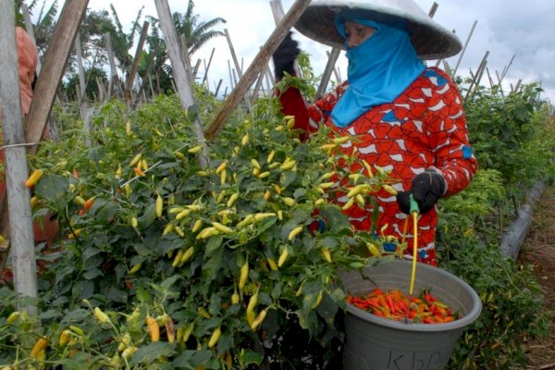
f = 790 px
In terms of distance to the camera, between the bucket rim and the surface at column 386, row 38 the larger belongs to the surface at column 386, row 38.
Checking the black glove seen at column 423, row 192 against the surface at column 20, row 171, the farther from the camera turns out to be the black glove seen at column 423, row 192.
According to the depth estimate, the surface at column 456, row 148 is 2.5 m from the camera.
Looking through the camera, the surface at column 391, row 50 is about 2.6 m away.
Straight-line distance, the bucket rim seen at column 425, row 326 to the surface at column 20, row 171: 1.1 m.
